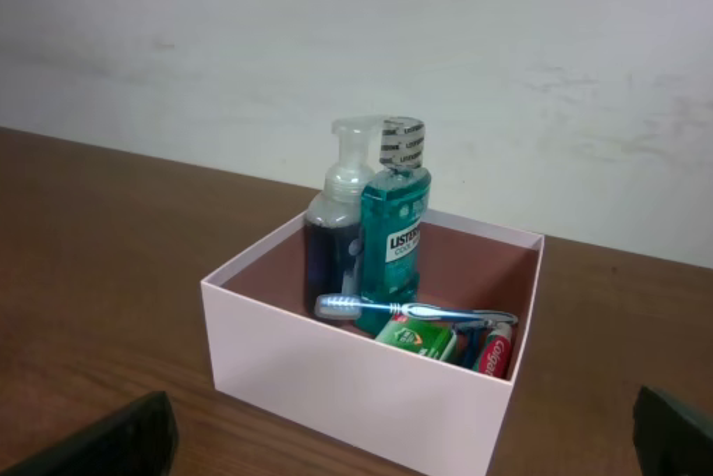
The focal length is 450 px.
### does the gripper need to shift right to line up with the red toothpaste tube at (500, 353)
yes

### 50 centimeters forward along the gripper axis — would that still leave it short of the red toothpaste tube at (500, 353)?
no

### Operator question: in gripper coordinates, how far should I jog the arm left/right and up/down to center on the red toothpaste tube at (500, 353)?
8.2 centimeters right, then 15.0 centimeters down

